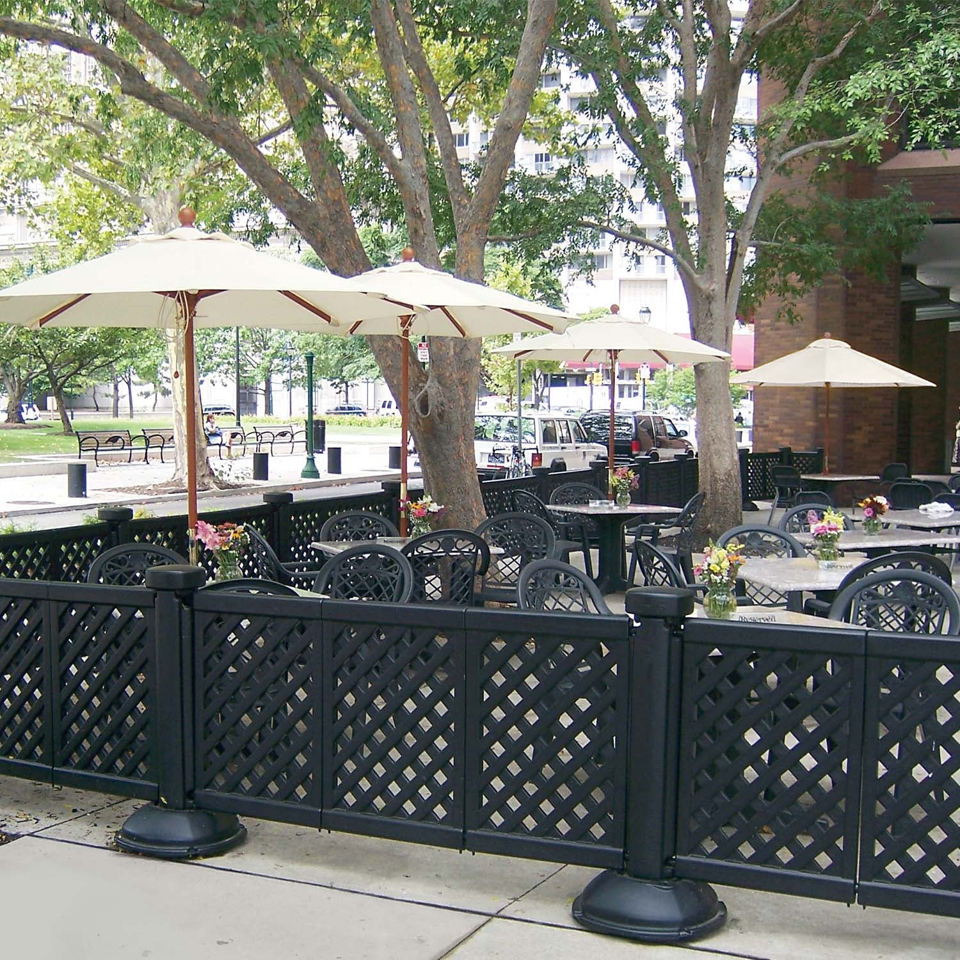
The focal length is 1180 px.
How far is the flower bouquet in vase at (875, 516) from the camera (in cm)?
982.0
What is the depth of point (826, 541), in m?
7.67
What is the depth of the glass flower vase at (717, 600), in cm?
560.2
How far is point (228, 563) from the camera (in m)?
7.05
